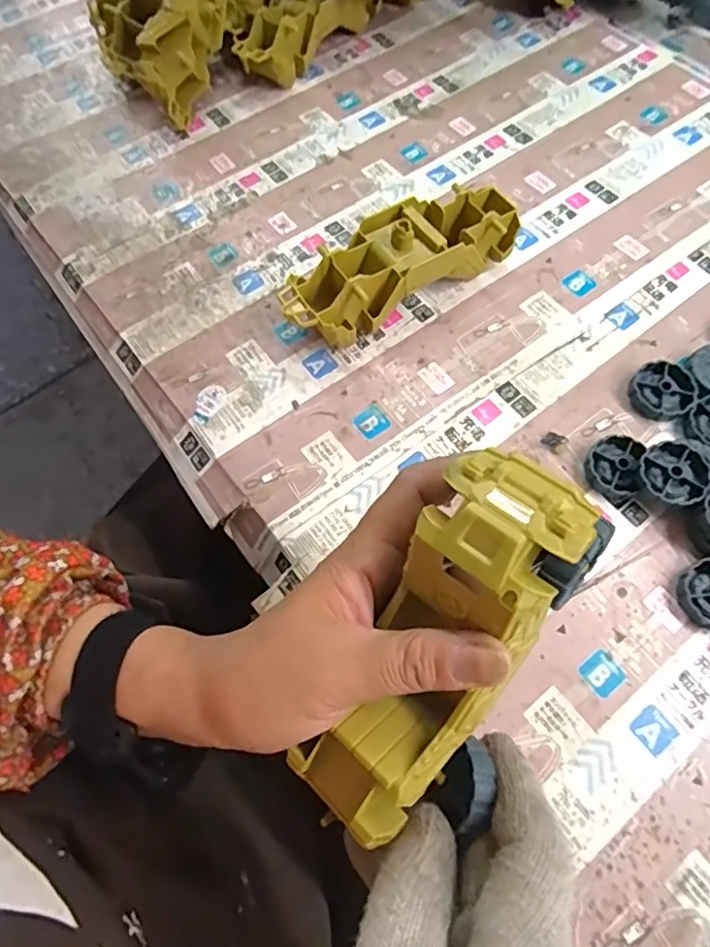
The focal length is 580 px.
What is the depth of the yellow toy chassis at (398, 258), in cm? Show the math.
Opposite edges: (288, 319), (509, 200)
Actual span ≈ 17.5 cm
Apparent span = √((509 - 288)² + (319 - 200)²) = 251 px
Depth = focal length × actual span / apparent span = 580 × 17.5 / 251 = 40.4 cm
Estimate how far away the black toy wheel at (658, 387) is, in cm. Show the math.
Opposite edges: (627, 391), (698, 391)
Actual span ≈ 4.6 cm
Apparent span = 698 - 627 = 71 px
Depth = focal length × actual span / apparent span = 580 × 4.6 / 71 = 37.6 cm
